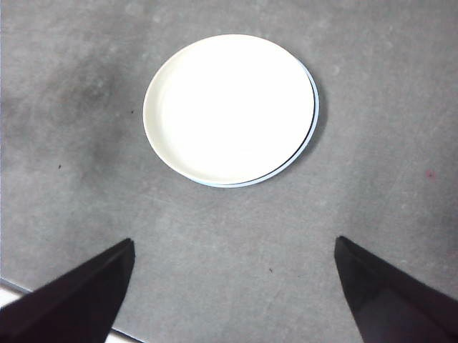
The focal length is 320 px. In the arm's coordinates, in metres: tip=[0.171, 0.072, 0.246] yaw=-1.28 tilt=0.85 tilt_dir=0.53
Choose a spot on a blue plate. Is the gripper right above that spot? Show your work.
Blue plate: at (314, 121)
Going straight down, the gripper lands at: (293, 297)
Error right in the image ~ 0.040 m
Error up in the image ~ 0.182 m
Image right, in the arm's axes = (cos(yaw), sin(yaw)) = (cos(-1.28), sin(-1.28)) = (0.287, -0.958)
Image up, in the arm's axes = (-sin(yaw), cos(yaw)) = (0.958, 0.287)
Move = error right * image right + error up * image up = 0.040 * (0.287, -0.958) + 0.182 * (0.958, 0.287) = (0.186, 0.014) m
Target = tip + move = (0.171, 0.072) + (0.186, 0.014) = (0.357, 0.086) m
Distance to move = sqrt(0.186**2 + 0.014**2) = 0.187 m
Lined up (within 0.02 m)? 0.187 >= 0.02, so no
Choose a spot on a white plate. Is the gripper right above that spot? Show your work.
White plate: at (229, 107)
Going straight down, the gripper lands at: (293, 297)
Error right in the image ~ -0.063 m
Error up in the image ~ 0.229 m
Image right, in the arm's axes = (cos(yaw), sin(yaw)) = (cos(-1.28), sin(-1.28)) = (0.287, -0.958)
Image up, in the arm's axes = (-sin(yaw), cos(yaw)) = (0.958, 0.287)
Move = error right * image right + error up * image up = -0.063 * (0.287, -0.958) + 0.229 * (0.958, 0.287) = (0.201, 0.126) m
Target = tip + move = (0.171, 0.072) + (0.201, 0.126) = (0.372, 0.198) m
Distance to move = sqrt(0.201**2 + 0.126**2) = 0.237 m
Lined up (within 0.02 m)? 0.237 >= 0.02, so no
